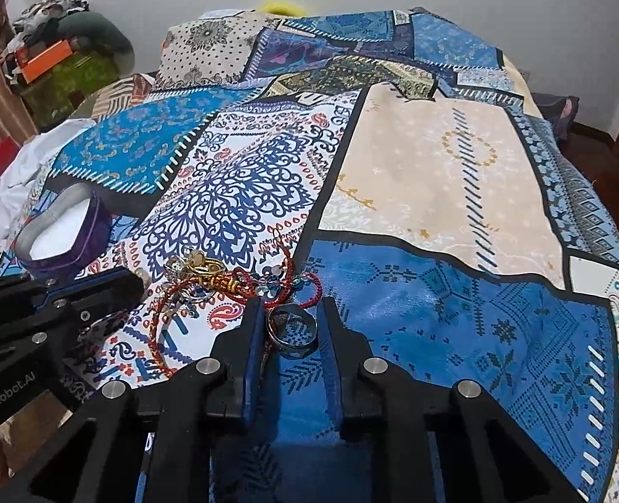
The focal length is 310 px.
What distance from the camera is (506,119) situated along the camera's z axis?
0.267m

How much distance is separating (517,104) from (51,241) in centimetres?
65.5

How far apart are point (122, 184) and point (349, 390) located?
0.996 ft

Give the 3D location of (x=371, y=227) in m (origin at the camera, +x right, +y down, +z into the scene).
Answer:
(0.033, -0.012, 0.163)

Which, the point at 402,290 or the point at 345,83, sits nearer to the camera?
the point at 402,290

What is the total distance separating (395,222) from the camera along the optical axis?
166 mm

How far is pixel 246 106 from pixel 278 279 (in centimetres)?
24.3

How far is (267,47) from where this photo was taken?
0.531 m

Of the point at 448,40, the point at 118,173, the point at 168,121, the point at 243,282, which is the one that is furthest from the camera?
the point at 448,40

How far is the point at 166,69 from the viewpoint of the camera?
529 millimetres

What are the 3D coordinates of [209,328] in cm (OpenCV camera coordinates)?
(-4.5, 3.5, 13.2)

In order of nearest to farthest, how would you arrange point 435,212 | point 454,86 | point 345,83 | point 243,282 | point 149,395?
point 149,395
point 243,282
point 435,212
point 345,83
point 454,86

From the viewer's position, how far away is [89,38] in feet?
3.216

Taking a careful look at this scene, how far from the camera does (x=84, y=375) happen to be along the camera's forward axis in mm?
108

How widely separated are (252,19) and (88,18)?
1.213 meters

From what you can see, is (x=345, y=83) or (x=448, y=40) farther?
(x=448, y=40)

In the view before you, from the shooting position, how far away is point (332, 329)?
0.100 metres

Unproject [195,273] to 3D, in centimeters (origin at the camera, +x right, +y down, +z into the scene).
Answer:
(-6.1, 1.2, 15.7)

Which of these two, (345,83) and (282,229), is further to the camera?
(345,83)

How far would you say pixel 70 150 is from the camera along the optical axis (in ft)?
0.995

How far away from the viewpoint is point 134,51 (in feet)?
4.127

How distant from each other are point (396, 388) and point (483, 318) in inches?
3.08
